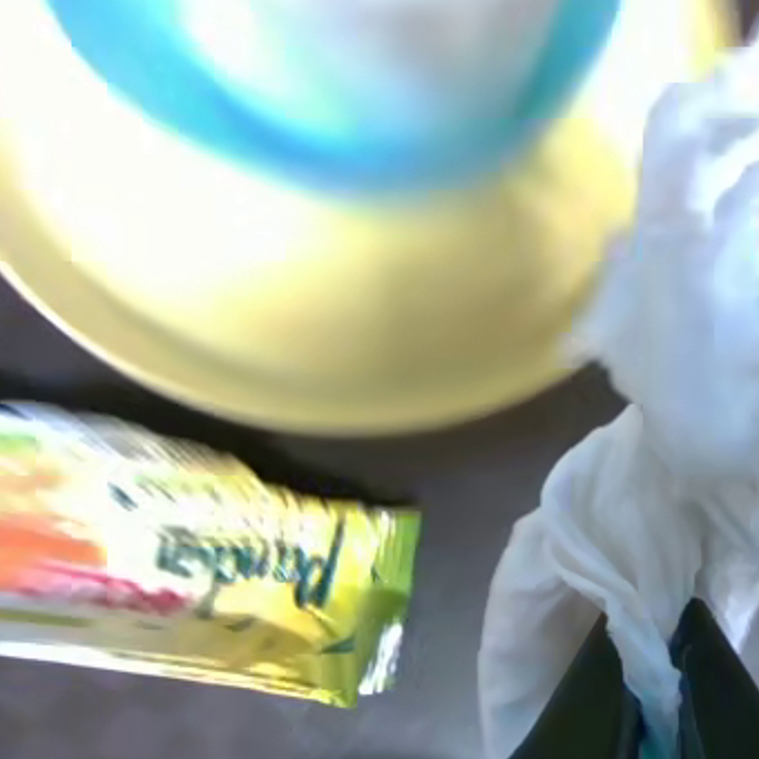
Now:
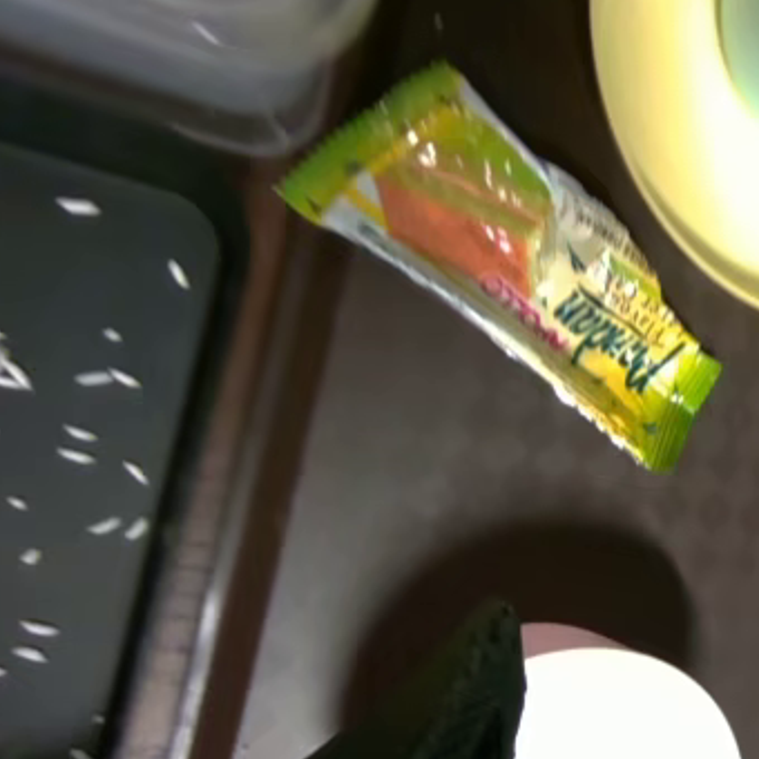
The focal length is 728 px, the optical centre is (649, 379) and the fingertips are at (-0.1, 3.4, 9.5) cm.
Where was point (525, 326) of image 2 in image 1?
[115, 608]
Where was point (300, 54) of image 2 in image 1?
out of view
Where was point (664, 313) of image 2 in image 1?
[279, 497]
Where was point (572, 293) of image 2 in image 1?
[157, 535]
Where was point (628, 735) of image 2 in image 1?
out of view
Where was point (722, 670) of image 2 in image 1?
out of view
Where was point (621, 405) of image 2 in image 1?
[287, 637]
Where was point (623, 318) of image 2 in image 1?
[232, 531]
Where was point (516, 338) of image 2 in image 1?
[93, 638]
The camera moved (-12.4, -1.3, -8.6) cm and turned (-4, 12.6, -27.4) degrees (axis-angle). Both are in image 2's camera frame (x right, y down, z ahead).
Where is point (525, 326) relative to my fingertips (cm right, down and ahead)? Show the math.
Same point in image 1: (115, 608)
Lens distortion: small
With the camera's turn undone = (115, 608) rotated by (4, -12.6, 27.4) degrees = (-223, 228)
Disparity in x = -223 - 525 = -748 px
Pixels from centre = -223 - 649 = -872 px
Depth = (focal length * move right - pixels from centre * move ahead) / disparity = (728 * (-12.4) - (-872) * (-8.6)) / (-748) = (-9027.2 - 7499.2) / (-748) = -16526.4 / (-748) = 22.1 cm
Right of the camera = (x - centre x) * depth / focal length = (525 - 649) * 22.1 / 728 = -3.8 cm
Down from the camera = (y - centre y) * depth / focal length = (326 - 379) * 22.1 / 728 = -1.6 cm
From the fingertips = (right, down, depth) - fingertips = (-3.8, -1.6, 22.1) - (-0.1, 3.4, 9.5) = (-3.7, -5.0, 12.6) cm
Is that point where the fingertips would close? no
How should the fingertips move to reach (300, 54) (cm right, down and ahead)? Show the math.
Same point in image 1: out of view, so can't triangulate
Depth by eye ~ 18.3 cm
Right of the camera ~ -8.9 cm
Down from the camera ~ -8.3 cm
From the fingertips = (right, down, depth) - fingertips = (-8.9, -8.3, 18.3) - (-0.1, 3.4, 9.5) = (-8.8, -11.7, 8.8) cm
Is that point where the fingertips would close? no
